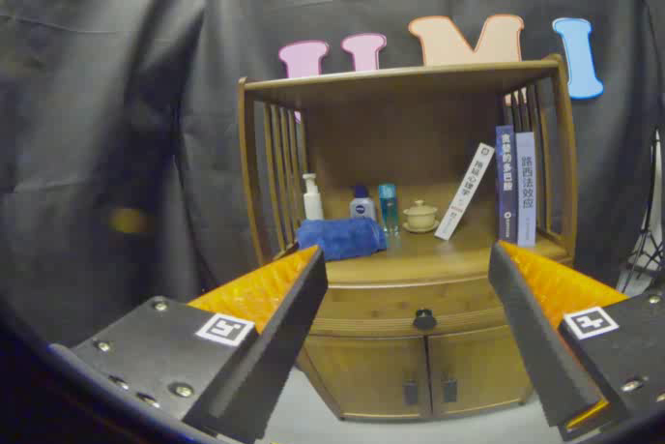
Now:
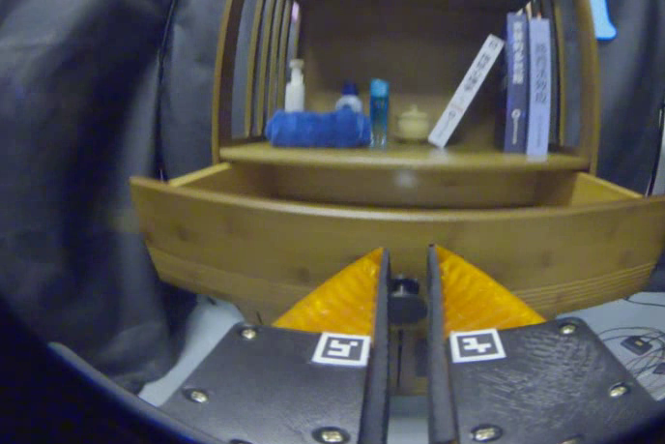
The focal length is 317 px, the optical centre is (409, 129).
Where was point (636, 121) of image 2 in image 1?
[625, 169]
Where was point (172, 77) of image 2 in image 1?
[193, 185]
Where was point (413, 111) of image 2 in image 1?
[419, 206]
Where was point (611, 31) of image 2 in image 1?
[597, 87]
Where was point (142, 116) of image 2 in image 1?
[175, 222]
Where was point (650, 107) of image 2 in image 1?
[641, 146]
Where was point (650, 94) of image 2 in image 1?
[640, 135]
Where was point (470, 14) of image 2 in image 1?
[459, 100]
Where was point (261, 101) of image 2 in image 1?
[286, 213]
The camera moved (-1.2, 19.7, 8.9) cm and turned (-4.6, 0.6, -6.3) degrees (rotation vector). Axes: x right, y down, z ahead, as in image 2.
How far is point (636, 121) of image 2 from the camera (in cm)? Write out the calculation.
Same point in image 1: (625, 169)
Lens distortion: too large to triangulate
Estimated depth: about 84.1 cm
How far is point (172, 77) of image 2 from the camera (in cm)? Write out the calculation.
Same point in image 1: (193, 185)
Lens distortion: too large to triangulate
Estimated depth: about 62.6 cm
